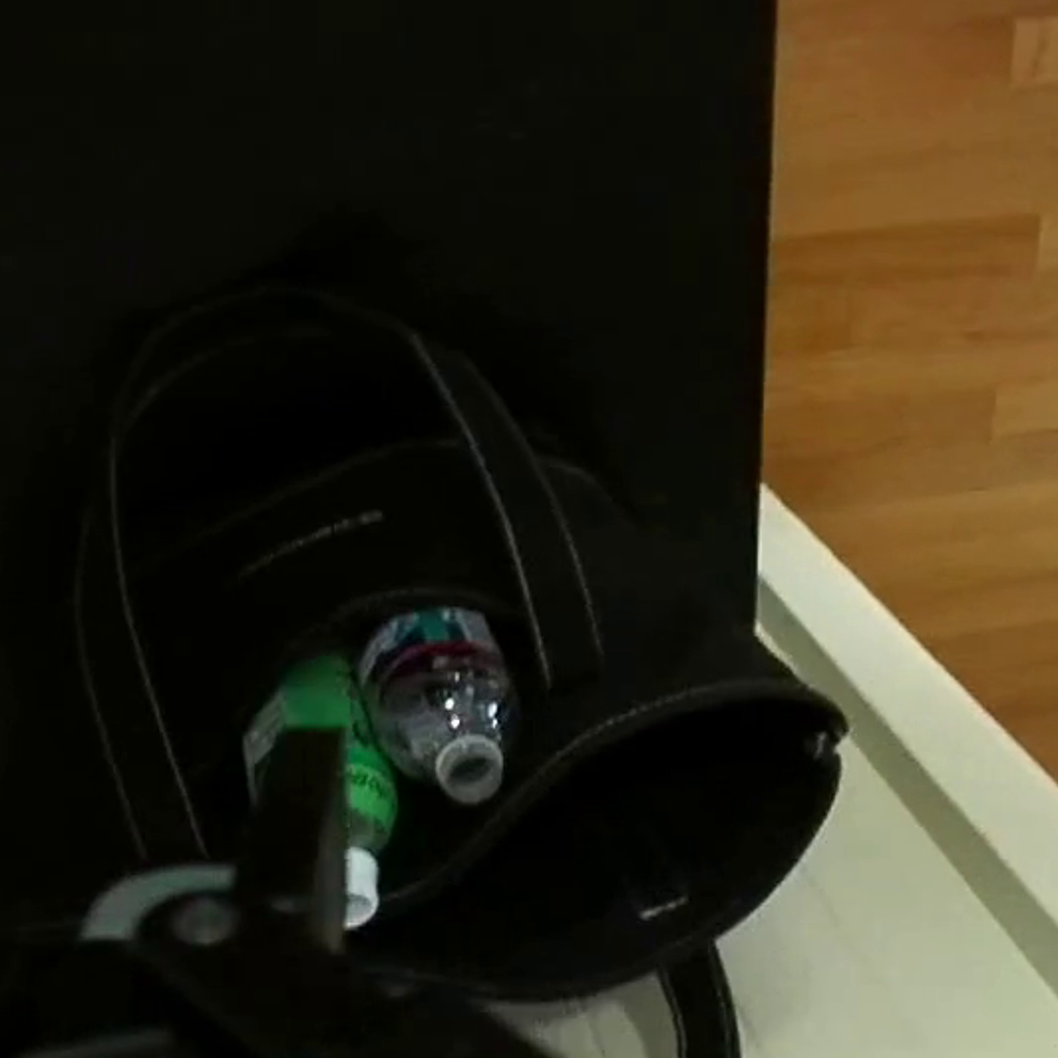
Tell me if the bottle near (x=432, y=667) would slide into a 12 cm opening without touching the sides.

Yes

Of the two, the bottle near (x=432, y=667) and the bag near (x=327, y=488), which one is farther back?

The bag

